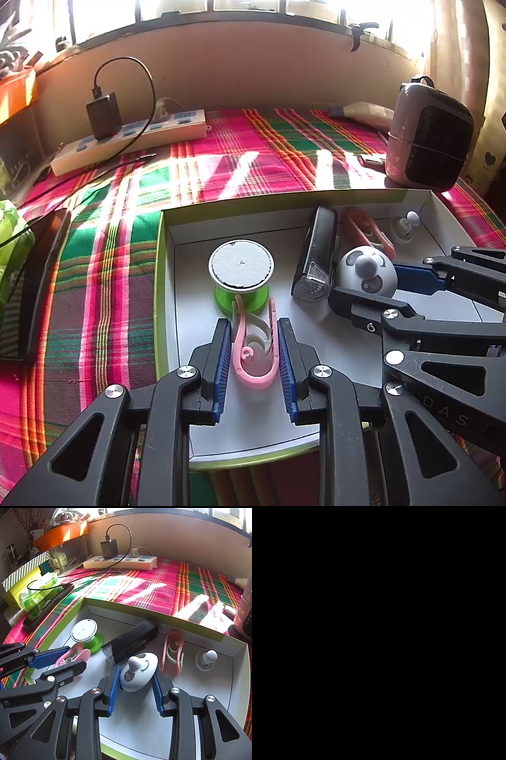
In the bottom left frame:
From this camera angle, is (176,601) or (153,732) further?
(176,601)

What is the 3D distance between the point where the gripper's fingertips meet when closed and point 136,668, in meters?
0.031

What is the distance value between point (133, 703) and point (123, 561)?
342 millimetres

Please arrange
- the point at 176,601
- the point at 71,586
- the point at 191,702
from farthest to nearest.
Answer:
the point at 71,586 → the point at 176,601 → the point at 191,702

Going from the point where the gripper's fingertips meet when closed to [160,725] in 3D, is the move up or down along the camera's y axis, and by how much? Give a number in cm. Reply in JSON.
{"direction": "down", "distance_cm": 4.7}

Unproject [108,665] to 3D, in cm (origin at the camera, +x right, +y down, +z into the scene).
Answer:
(-2.1, 3.7, 13.6)

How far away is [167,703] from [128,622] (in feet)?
0.391

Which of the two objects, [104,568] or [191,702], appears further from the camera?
[104,568]

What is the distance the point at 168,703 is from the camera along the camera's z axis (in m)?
0.066

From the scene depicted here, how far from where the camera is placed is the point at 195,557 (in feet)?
1.012

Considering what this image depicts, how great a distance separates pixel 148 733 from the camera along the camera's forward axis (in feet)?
0.273

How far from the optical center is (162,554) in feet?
1.201

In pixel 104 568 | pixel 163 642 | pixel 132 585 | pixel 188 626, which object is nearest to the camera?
pixel 188 626

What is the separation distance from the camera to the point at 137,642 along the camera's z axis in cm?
12.3

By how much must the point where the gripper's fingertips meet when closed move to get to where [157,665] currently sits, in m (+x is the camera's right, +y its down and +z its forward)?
(0.020, -0.010, -0.018)

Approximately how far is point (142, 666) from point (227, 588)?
1.084ft

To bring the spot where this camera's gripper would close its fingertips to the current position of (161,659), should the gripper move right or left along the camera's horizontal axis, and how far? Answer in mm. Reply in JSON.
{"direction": "right", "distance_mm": 31}

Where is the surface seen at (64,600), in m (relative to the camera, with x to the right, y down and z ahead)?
(-0.145, -0.078, 0.246)

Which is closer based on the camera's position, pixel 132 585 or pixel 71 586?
pixel 132 585

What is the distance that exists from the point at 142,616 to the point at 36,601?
0.975ft

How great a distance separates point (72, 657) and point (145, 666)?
8.5cm

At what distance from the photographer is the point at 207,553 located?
274mm

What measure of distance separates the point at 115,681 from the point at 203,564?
46.8cm

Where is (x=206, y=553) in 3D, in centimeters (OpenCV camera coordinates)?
(27.6, -29.2, 27.5)

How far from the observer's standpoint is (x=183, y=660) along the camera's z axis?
12.5cm

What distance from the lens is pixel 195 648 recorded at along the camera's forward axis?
13.0 centimetres

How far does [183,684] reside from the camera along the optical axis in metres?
0.108
